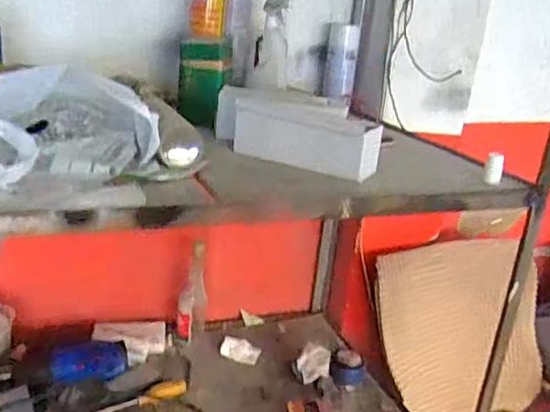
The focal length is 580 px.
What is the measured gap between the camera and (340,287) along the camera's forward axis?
1.47 m

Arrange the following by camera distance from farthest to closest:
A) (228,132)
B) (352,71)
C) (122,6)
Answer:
(352,71) → (122,6) → (228,132)

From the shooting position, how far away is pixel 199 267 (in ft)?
4.33

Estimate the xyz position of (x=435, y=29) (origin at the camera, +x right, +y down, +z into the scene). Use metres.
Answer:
(0.360, -0.396, 1.299)

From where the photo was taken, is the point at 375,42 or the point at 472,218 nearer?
the point at 375,42

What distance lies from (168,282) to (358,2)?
2.524 ft

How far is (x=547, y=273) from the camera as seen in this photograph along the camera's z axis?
5.599ft

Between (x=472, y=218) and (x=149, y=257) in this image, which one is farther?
(x=472, y=218)

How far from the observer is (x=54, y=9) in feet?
3.34

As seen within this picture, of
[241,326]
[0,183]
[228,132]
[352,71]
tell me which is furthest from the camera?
[241,326]

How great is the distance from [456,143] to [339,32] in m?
0.42

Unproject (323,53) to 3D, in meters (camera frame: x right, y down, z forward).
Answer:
(0.107, -0.337, 1.279)

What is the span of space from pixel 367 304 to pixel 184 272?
45.3 cm

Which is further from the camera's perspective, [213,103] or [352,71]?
[352,71]

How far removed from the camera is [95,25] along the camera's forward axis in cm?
104.6

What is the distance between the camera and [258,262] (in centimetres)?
150.5

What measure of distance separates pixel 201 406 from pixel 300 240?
49.9 centimetres

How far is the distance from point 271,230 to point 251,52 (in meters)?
0.50

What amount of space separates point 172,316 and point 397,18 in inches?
33.03

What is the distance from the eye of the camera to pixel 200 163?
803 mm

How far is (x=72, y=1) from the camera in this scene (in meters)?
1.01

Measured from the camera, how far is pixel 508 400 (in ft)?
5.45

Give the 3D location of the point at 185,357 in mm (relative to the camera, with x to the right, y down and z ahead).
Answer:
(-201, 342, 1303)
